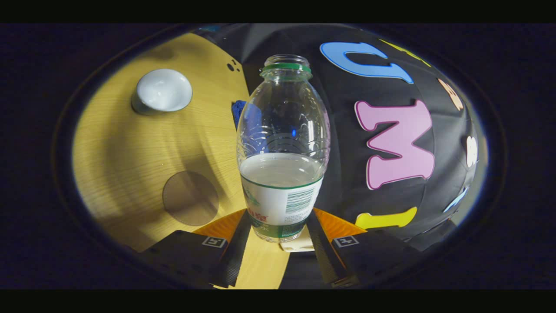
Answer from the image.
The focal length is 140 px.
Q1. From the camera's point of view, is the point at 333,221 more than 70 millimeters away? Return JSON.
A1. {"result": true}

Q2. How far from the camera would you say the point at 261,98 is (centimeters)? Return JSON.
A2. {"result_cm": 7.8}

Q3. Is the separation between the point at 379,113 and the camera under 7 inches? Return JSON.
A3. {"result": false}

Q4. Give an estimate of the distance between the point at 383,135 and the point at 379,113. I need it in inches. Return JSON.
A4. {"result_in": 4.1}

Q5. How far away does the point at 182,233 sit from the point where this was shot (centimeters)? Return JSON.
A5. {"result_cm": 7.8}

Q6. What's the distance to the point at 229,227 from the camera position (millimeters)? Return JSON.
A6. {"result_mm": 107}

